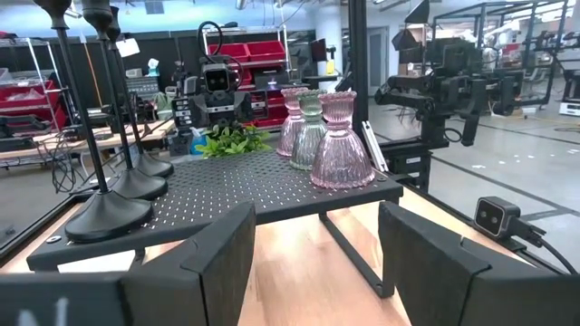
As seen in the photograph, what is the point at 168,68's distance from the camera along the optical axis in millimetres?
4824

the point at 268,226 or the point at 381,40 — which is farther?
the point at 381,40

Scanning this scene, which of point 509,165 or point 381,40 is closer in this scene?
point 509,165

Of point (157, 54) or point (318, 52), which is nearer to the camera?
point (318, 52)

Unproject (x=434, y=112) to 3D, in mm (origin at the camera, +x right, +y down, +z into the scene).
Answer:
(401, -150, 825)

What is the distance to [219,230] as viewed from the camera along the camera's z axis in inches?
3.12

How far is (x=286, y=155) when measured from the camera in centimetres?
42.3

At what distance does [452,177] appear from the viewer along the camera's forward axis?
2.713 meters

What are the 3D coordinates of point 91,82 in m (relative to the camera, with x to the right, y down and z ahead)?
(-3.143, -1.297, 4.537)

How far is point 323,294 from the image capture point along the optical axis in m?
0.345

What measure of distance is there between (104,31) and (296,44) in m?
4.739

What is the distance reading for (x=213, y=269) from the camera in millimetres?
64

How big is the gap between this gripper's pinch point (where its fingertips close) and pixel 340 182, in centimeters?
18.8

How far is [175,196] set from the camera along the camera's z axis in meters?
0.307

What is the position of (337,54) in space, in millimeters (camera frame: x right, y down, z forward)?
(696, -1715, 4519)

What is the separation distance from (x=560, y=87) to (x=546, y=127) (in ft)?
1.772

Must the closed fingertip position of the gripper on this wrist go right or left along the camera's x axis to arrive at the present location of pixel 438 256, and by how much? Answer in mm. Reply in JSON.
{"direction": "right", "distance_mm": 25}

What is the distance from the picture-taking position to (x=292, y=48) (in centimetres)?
464.9

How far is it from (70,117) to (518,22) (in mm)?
6419

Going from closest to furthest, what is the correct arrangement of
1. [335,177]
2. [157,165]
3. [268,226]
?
[335,177], [157,165], [268,226]

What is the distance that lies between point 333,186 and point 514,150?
3830 mm

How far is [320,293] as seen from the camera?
34.7cm

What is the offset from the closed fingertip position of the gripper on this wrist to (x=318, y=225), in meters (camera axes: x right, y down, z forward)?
(0.034, 0.083, 0.388)

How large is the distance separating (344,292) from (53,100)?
5384 mm

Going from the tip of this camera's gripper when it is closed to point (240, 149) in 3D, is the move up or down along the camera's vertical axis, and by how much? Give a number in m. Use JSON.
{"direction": "up", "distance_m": 0.051}

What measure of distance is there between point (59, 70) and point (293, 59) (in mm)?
3495

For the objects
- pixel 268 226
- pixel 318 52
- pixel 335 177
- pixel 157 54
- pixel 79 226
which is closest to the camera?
pixel 79 226
